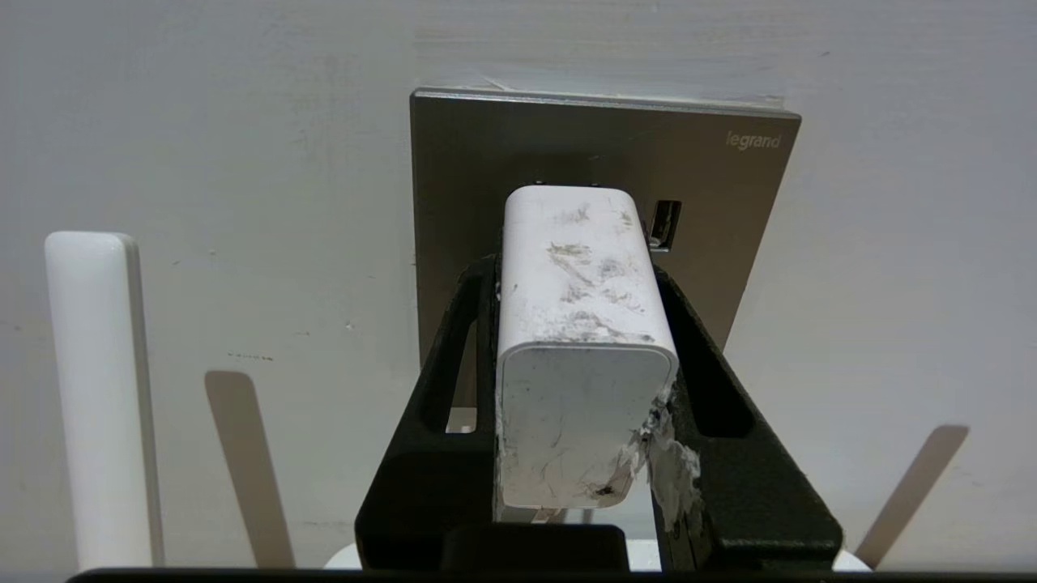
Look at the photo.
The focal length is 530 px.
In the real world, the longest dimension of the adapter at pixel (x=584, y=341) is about 0.072 m.
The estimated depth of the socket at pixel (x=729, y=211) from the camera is 0.133 m.
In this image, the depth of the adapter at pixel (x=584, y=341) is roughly 0.090 m.
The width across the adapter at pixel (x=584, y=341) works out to 0.031 m.
